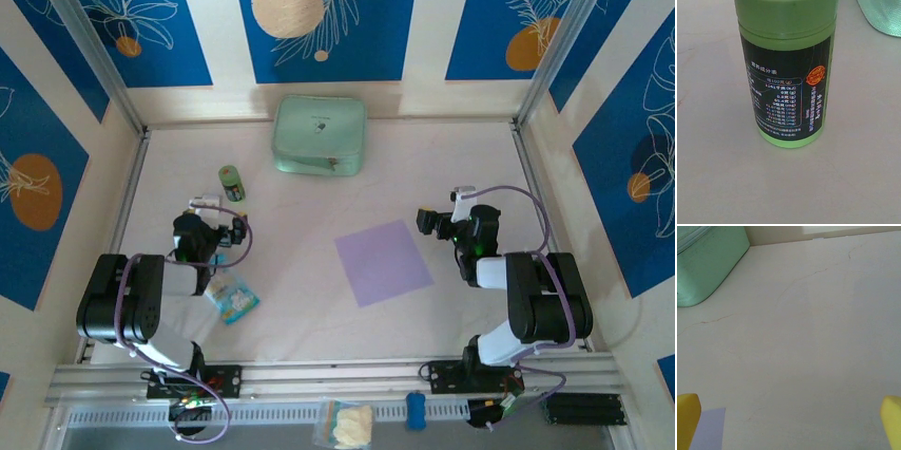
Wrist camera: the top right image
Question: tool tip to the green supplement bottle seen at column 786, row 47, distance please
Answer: 0.070m

